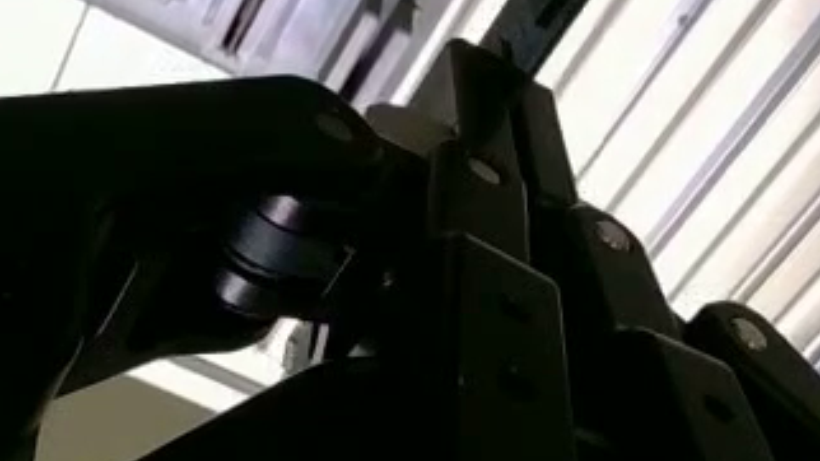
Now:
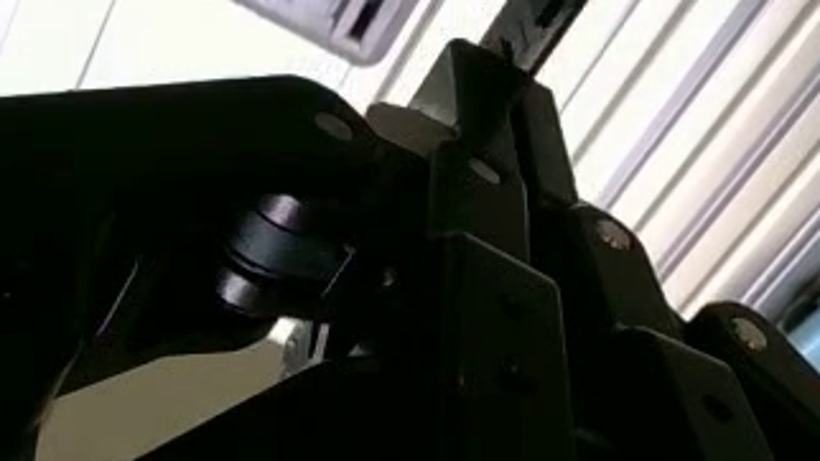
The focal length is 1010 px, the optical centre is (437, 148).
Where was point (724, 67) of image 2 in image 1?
[765, 132]
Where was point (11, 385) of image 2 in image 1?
on the gripper
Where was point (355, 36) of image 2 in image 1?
hidden
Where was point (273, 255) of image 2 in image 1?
on the gripper
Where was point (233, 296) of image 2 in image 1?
on the gripper
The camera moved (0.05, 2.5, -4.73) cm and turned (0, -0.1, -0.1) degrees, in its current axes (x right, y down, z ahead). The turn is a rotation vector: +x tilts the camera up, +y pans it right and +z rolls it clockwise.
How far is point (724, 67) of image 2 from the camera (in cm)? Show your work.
Same point in image 1: (765, 132)
Lens distortion: small
Corrected for the turn = (765, 132) rotated by (0, 0.1, 0.1) degrees = (767, 133)
Disparity in y = 133 - 67 = 66 px
Pixels from centre = 133 - 148 = -15 px
Depth = (focal length · move down - pixels from centre · move ahead) / disparity = (1010 · 2.5 - (-15) · (-4.73)) / 66 = (2525 - 70.95) / 66 = 2454.05 / 66 = 37.2 cm
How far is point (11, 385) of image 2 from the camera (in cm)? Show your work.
Same point in image 1: it moves with the camera, so can't triangulate
Depth ≈ 6.9 cm
